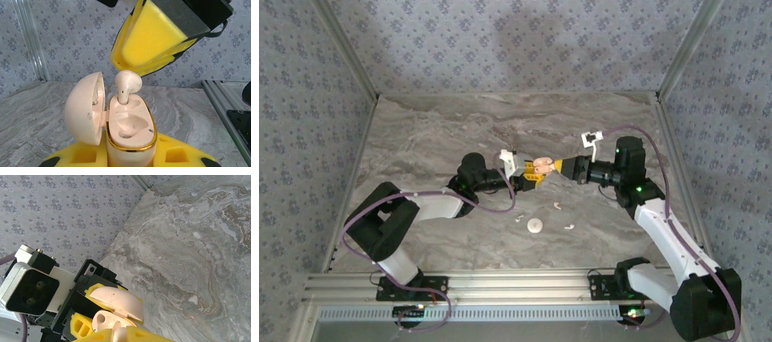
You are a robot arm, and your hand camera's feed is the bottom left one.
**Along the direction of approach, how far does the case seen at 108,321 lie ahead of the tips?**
3.7 centimeters.

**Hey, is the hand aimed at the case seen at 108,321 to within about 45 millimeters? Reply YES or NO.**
YES.

